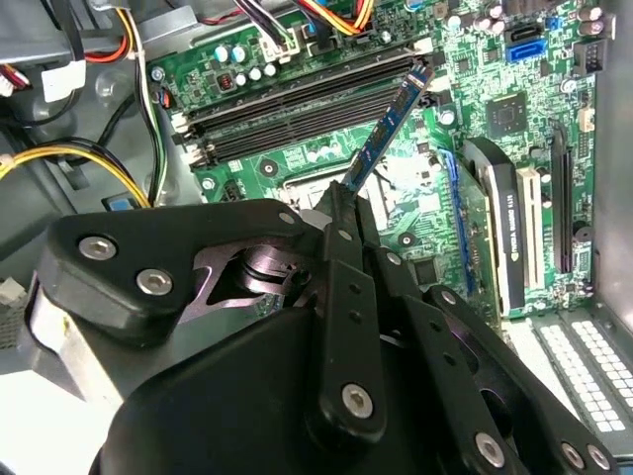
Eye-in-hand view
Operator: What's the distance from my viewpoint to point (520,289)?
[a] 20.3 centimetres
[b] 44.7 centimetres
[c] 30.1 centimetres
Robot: a
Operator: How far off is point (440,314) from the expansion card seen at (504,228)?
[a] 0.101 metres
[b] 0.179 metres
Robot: a
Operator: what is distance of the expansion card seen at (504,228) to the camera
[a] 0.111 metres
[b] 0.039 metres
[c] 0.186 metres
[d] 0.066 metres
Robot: c
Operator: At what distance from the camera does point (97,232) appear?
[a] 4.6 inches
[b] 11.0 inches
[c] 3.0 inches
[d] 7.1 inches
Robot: c
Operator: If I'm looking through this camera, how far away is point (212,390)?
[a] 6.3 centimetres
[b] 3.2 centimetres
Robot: a
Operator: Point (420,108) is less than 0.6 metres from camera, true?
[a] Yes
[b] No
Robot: a
